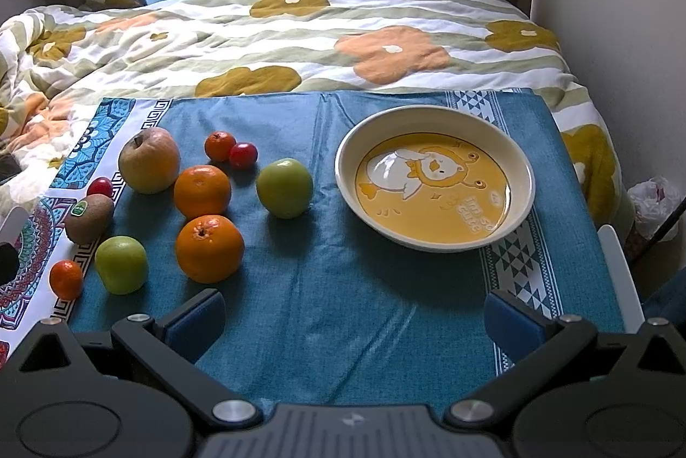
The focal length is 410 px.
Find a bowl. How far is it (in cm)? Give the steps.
Position in the image: (434, 178)
Edge pixels: (335, 161), (534, 197)
Size in pixels = sqrt((534 - 335)^2 + (197 - 161)^2) = 202 px
True size ≈ 19.6 cm
Depth = focal length * true size / size in pixels = 410 * 19.6 / 202 = 39.8 cm
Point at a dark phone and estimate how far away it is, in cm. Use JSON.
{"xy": [3, 166], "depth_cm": 73.5}
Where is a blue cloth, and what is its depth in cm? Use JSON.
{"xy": [338, 313], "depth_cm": 32.1}
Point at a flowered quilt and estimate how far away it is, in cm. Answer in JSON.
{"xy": [27, 99], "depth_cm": 85.0}
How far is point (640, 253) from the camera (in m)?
0.642
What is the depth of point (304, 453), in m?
0.048
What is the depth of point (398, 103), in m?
0.518
